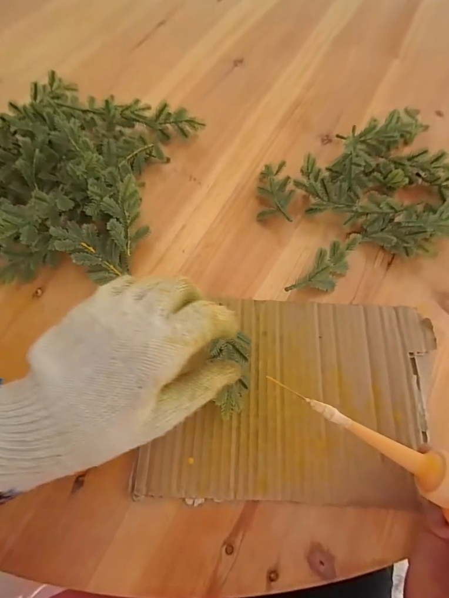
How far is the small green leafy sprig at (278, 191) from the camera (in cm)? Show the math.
Edge pixels: (284, 161), (284, 218)
Physical span ≈ 6.5 cm
Apparent span = 218 - 161 = 57 px
Focal length ≈ 330 px
Depth = focal length · physical span / apparent span = 330 · 6.5 / 57 = 37.6 cm
